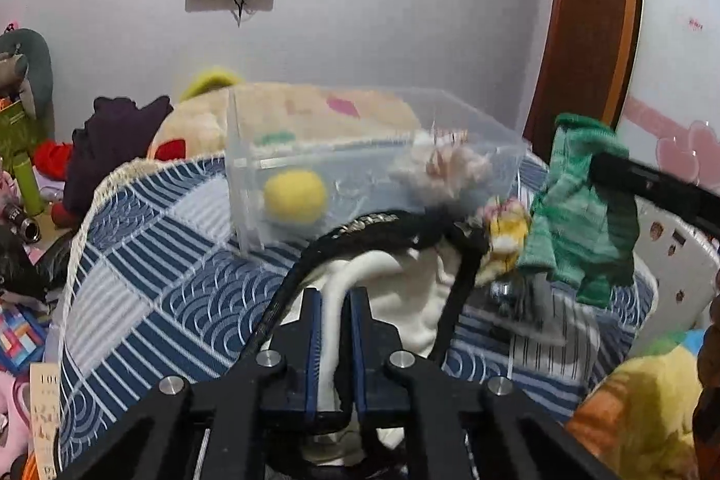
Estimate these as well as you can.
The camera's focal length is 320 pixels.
If the blue patterned cloth at x=165, y=295 must end up exactly halfway across the photo, which way does it travel, right or left?
right
Bucketing x into two bins where bin 0 is the left half, which does the part of the blue patterned cloth at x=165, y=295 fall in, column 1 or column 0?
column 0
